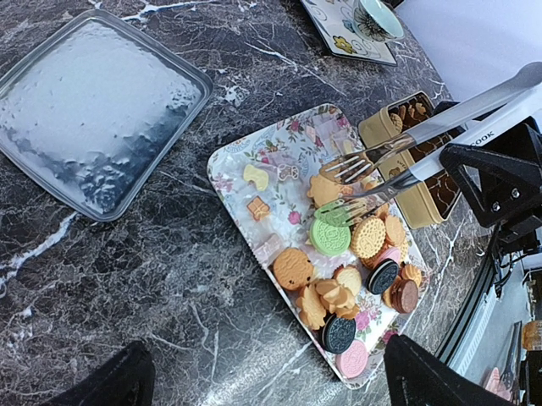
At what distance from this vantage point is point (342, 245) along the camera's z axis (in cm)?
29.0

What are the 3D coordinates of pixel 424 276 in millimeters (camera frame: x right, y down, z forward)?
(236, 105, 373)

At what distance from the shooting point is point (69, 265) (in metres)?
0.190

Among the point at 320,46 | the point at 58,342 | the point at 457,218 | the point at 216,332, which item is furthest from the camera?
the point at 457,218

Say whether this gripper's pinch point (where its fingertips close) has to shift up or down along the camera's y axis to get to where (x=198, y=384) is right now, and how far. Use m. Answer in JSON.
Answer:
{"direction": "down", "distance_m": 0.100}

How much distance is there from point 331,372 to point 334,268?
0.384 feet

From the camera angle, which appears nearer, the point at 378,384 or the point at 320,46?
the point at 378,384

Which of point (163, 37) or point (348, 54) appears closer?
point (163, 37)

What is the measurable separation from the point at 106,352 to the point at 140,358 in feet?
0.482

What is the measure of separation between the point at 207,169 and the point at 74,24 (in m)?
0.231

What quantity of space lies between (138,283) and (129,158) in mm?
107

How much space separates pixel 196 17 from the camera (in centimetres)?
31.3

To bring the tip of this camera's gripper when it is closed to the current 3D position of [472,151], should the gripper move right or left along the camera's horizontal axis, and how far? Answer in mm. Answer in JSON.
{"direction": "right", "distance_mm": 136}

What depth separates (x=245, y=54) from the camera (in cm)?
33.2

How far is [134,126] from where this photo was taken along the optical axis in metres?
0.242

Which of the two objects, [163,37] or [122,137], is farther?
[163,37]

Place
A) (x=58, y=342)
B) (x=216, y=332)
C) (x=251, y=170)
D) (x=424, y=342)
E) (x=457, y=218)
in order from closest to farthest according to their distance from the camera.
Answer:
(x=58, y=342)
(x=216, y=332)
(x=251, y=170)
(x=424, y=342)
(x=457, y=218)

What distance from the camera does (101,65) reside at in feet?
0.781

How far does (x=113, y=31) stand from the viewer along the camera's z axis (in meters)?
0.252

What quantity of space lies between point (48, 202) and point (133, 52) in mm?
178

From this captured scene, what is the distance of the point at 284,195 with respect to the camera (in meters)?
0.298

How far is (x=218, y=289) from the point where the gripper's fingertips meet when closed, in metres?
0.159

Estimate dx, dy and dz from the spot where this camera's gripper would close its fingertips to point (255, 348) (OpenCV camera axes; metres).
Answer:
(-0.010, 0.079, 0.152)

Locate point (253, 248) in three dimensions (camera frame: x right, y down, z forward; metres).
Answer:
(-0.009, 0.039, 0.253)

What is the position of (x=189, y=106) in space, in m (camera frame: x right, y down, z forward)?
(-0.074, -0.097, 0.274)

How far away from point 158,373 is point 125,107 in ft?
0.777

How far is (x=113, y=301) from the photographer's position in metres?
0.201
